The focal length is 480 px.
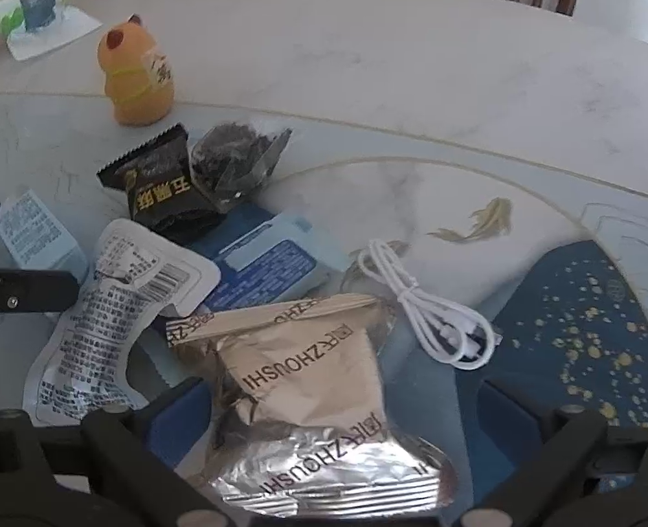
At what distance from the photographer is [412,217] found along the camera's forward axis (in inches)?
9.88

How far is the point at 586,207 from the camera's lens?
252mm

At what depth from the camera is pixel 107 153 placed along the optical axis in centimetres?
30.4

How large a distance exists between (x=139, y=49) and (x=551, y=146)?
0.278m

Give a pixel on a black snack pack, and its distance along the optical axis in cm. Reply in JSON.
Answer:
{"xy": [169, 191], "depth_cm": 23.2}

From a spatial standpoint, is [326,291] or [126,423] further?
[326,291]

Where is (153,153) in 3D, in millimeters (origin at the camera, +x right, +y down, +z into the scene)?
(-93, -60, 246)

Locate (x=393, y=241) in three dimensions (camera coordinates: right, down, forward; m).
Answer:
(0.035, -0.011, 0.242)

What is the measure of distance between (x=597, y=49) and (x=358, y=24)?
0.237 metres

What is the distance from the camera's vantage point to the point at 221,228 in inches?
9.81

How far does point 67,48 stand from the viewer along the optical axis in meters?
0.439

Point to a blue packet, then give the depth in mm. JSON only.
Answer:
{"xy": [272, 263], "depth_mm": 217}

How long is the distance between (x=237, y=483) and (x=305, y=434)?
0.029m

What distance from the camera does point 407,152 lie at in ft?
0.936

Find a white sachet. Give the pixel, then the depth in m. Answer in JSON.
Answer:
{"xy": [111, 315], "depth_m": 0.194}

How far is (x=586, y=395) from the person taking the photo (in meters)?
0.181

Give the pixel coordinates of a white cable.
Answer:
(428, 312)

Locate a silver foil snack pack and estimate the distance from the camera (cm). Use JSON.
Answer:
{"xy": [311, 412], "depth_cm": 14.9}

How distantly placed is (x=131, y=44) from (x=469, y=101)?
0.235m

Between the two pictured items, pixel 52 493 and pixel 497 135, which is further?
pixel 497 135

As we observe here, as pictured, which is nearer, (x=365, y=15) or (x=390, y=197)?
(x=390, y=197)

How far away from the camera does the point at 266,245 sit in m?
0.224
